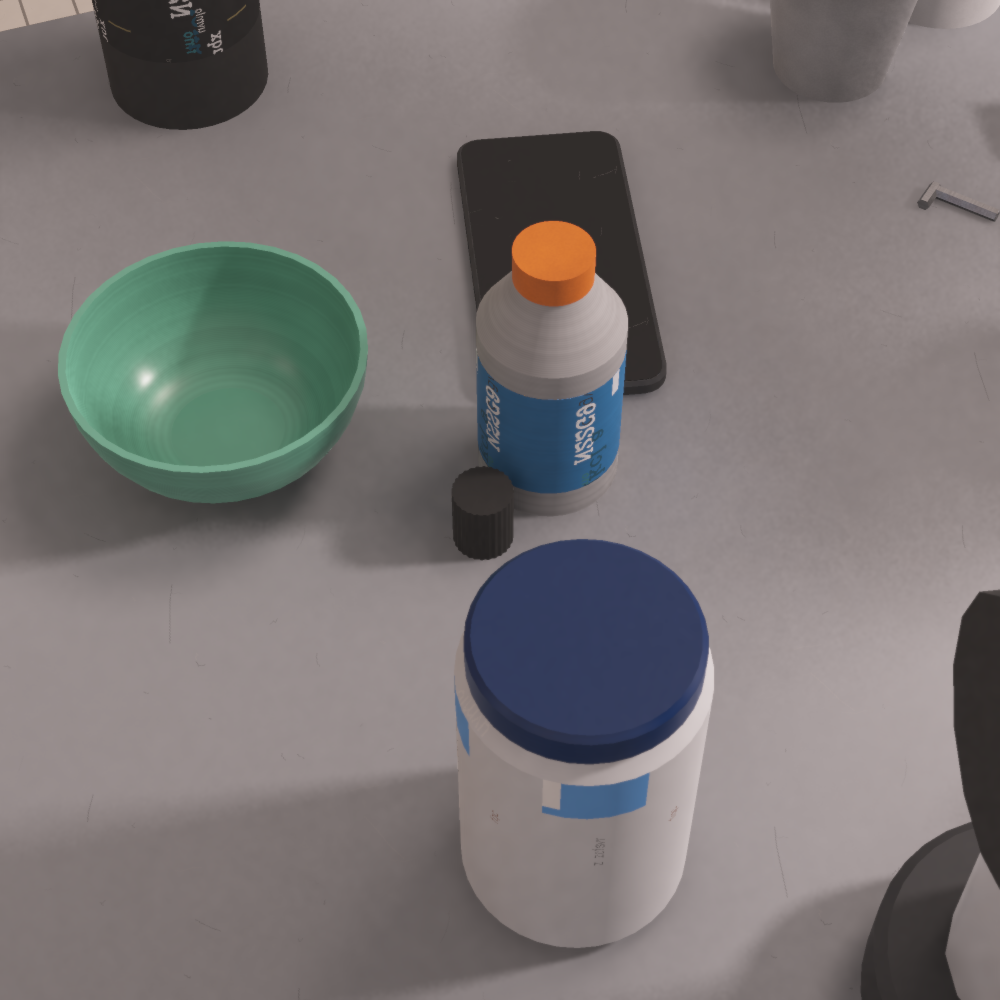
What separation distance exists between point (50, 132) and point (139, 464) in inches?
10.15

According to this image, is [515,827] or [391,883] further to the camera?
[391,883]

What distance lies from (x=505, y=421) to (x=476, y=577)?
2.52 inches

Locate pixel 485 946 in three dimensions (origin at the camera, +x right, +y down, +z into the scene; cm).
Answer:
(-0.5, 15.2, 64.6)

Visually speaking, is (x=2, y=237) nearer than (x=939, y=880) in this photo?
No

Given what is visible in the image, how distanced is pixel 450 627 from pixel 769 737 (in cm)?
12.7

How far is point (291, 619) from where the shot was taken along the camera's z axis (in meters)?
0.727

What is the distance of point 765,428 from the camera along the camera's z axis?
2.571ft

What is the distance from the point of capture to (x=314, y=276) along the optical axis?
30.25 inches

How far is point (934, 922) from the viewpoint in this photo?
2.012 feet

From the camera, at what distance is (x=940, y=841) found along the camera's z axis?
24.88 inches

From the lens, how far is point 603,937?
635 millimetres

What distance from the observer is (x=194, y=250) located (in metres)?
0.773

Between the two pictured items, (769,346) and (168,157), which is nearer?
(769,346)

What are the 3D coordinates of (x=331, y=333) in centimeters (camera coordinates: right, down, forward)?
(-6.9, -6.8, 77.5)

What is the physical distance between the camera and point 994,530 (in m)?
0.752

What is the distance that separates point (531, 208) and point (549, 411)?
176 mm
